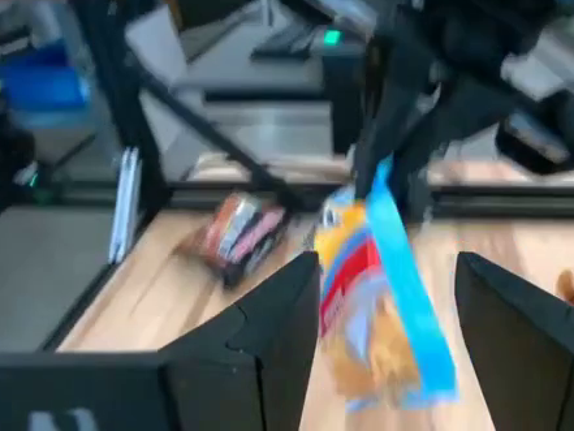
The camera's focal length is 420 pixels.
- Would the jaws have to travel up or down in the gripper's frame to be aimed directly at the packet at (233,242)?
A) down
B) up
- A)
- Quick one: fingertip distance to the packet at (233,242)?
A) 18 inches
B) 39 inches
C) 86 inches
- A)
